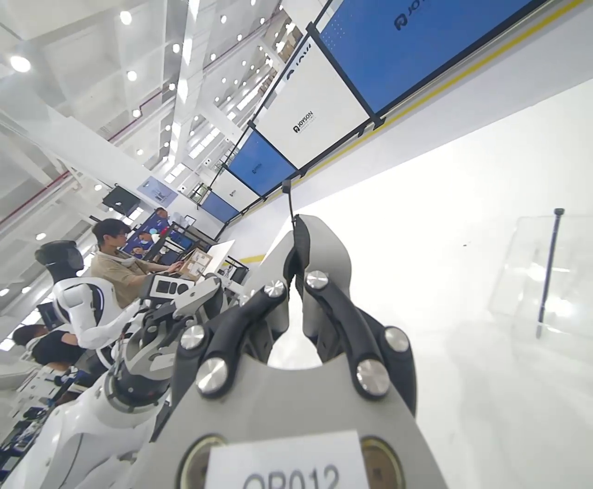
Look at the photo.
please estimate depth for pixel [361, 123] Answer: 234.1 centimeters
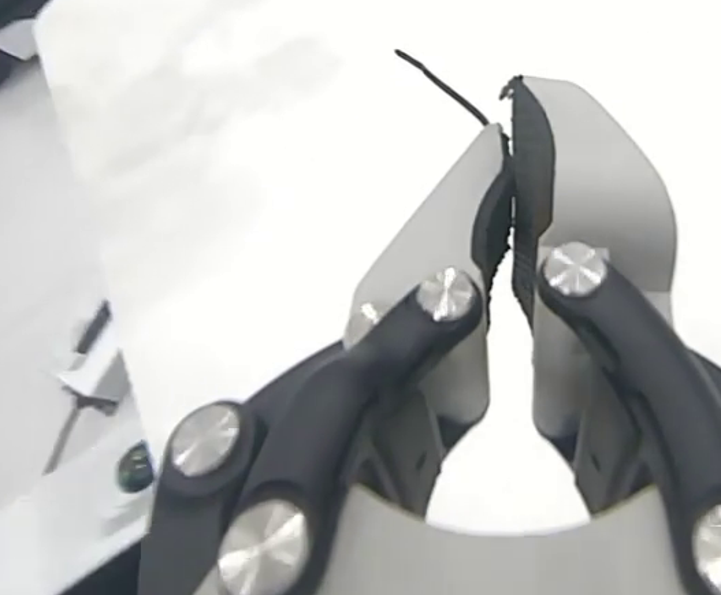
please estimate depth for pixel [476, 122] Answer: 33.4 centimeters
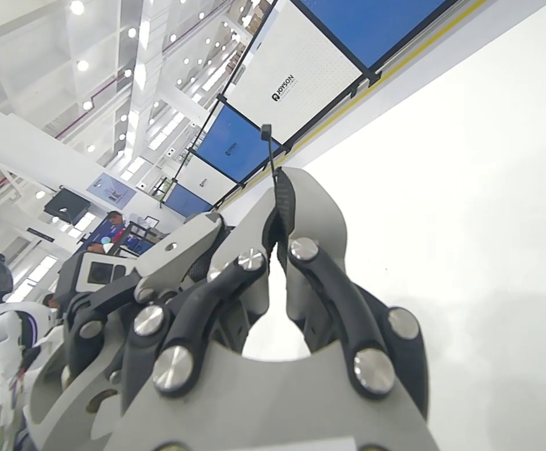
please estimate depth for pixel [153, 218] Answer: 533.0 centimeters
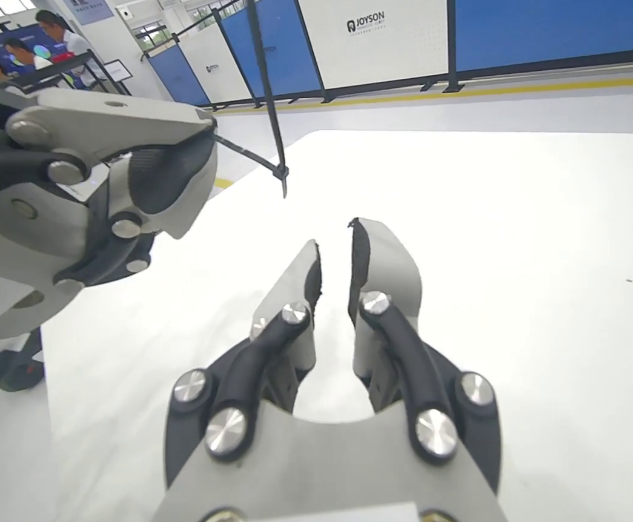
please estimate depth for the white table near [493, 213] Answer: 26.0 centimeters
